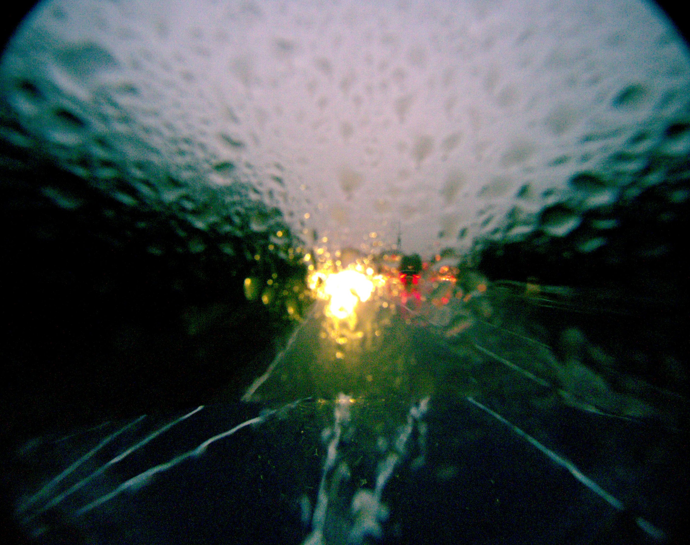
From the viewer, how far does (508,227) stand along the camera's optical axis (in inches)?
1065

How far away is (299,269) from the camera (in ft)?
121

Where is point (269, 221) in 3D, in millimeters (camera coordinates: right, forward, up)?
(-14762, 46404, 10351)

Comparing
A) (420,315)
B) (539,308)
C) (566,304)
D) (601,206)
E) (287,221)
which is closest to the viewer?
(420,315)

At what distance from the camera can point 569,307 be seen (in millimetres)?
9759

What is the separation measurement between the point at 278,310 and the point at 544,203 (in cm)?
2178

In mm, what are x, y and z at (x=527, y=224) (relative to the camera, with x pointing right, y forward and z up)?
(18164, 24307, 5096)

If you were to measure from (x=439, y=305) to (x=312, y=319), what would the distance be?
5.92 metres

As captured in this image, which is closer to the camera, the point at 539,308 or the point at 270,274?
the point at 539,308

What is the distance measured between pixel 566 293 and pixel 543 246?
664 centimetres

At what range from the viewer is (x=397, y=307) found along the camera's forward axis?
1116 centimetres

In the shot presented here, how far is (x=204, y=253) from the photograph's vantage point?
44.5ft

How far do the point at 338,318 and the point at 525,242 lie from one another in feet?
81.1

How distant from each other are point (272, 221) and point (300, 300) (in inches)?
1470

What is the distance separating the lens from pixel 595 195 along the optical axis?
24198 mm

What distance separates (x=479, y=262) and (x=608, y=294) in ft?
82.7

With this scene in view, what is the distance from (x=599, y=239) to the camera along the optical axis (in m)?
15.8

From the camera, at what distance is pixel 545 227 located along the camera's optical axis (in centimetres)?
2035

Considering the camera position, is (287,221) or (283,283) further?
(287,221)

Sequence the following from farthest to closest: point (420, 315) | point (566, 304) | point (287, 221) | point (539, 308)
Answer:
point (287, 221) > point (566, 304) > point (539, 308) > point (420, 315)

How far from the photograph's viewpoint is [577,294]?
14.3 metres

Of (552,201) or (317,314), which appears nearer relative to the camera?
(317,314)

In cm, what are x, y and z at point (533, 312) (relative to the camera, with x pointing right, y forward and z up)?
(1032, 1335, -206)
